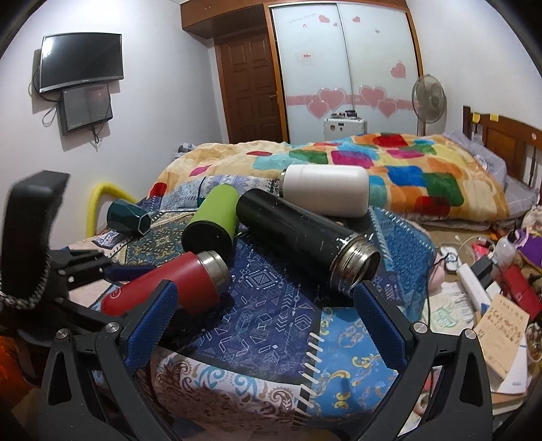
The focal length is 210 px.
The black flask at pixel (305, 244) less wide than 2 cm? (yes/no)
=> No.
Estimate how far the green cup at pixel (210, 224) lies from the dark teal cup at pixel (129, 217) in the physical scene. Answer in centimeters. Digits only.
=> 22.7
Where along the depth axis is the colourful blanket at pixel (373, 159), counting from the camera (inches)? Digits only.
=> 27.4
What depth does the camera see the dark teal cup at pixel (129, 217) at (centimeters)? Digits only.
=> 34.2
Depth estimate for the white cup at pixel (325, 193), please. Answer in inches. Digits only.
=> 11.5
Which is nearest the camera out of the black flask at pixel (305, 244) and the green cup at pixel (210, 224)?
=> black flask
